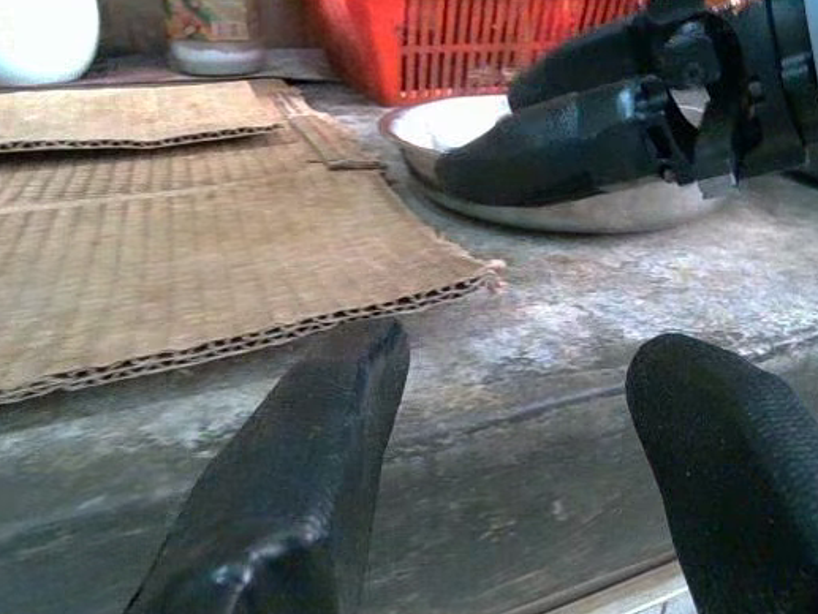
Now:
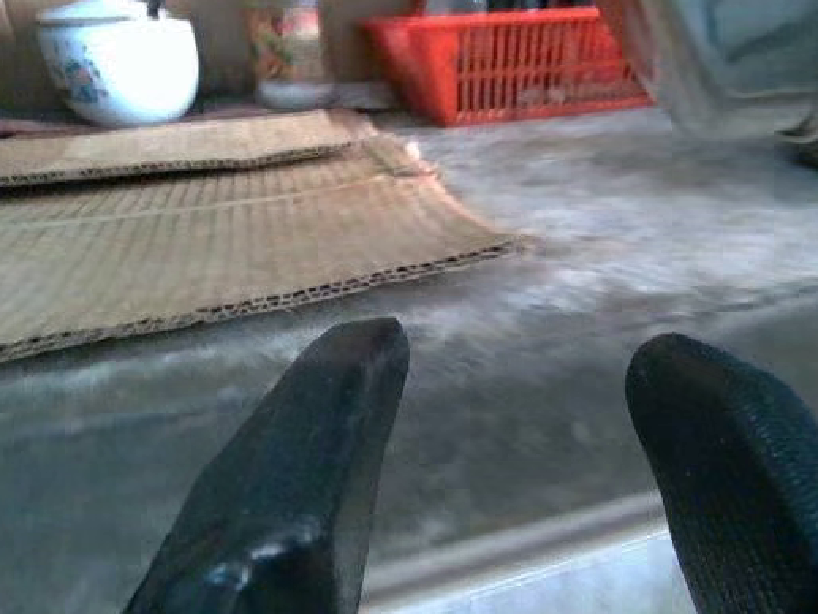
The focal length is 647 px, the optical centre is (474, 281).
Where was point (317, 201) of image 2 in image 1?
[236, 197]
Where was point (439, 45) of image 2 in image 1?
[382, 12]
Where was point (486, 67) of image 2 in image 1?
[434, 40]
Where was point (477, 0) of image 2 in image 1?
out of view
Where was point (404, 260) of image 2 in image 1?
[343, 298]
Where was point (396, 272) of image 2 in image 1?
[332, 318]
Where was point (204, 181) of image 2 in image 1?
[95, 165]
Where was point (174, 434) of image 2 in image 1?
[12, 562]
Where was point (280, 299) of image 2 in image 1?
[175, 357]
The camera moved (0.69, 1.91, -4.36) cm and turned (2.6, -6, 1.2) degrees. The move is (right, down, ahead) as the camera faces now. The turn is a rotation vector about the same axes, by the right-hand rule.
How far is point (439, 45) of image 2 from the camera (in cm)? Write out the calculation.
Match in image 1: (382, 12)
Lens distortion: small
Corrected for the turn = (382, 12) rotated by (-2.6, 6, -1.2) degrees = (446, 49)
Shift in x = 446 - 439 = 7 px, too small to triangulate
Depth ≈ 46.2 cm
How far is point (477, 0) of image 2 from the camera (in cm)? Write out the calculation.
Match in image 1: out of view, so can't triangulate
Depth ≈ 49.0 cm
